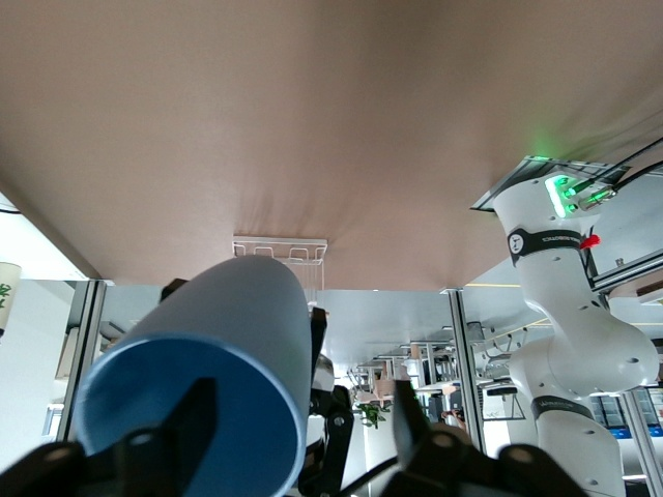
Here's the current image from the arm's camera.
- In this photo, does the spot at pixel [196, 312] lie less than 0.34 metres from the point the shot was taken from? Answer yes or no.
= yes
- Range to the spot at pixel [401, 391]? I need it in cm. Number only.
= 14.5
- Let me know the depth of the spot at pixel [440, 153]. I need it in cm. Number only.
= 69.5
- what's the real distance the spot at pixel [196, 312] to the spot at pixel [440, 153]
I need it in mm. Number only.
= 626
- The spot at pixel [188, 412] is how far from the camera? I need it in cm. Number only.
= 12.7
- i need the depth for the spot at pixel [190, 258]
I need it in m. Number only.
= 1.084
